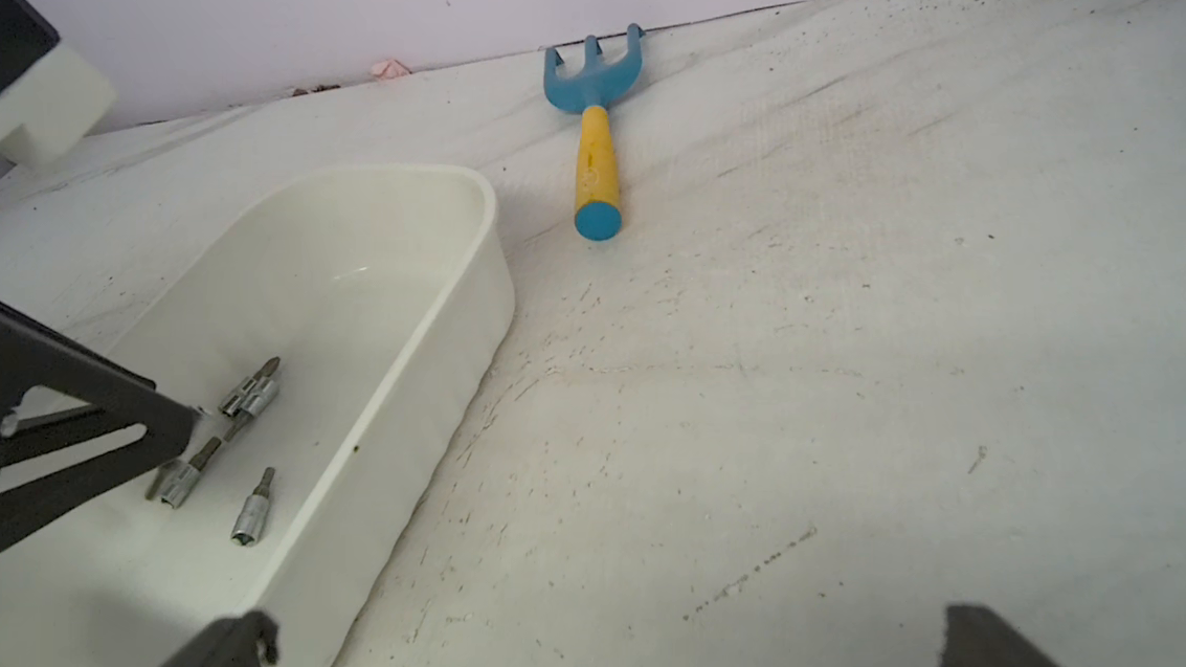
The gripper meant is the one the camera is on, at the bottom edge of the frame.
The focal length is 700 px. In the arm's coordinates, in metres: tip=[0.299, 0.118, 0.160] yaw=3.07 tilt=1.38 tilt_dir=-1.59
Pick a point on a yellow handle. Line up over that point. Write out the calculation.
Yellow handle: pixel (595, 146)
Going straight down, the gripper lands: below the picture
Error right in the picture ≈ -0.033 m
Error up in the picture ≈ 0.317 m
Picture right, in the arm's axes = (cos(yaw), sin(yaw)) = (cos(3.07), sin(3.07)) = (-0.997, 0.072)
Picture up, in the arm's axes = (-sin(yaw), cos(yaw)) = (-0.072, -0.997)
Move = error right × picture right + error up × picture up = -0.033 × (-0.997, 0.072) + 0.317 × (-0.072, -0.997) = (0.010, -0.318) m
Target = tip + move = (0.299, 0.118) + (0.010, -0.318) = (0.309, -0.200) m
Distance to move = √(0.010² + (-0.318)²) = 0.318 m
Already lined up (within 0.02 m)? 0.318 ≥ 0.02, so no
